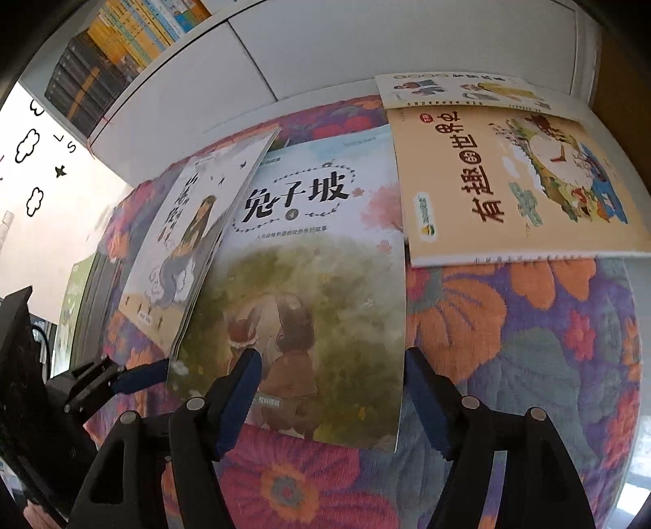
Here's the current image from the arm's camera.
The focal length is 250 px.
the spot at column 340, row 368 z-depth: 12.6 cm
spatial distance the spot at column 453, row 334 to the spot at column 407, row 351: 2.7 cm
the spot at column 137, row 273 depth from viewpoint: 23.0 cm
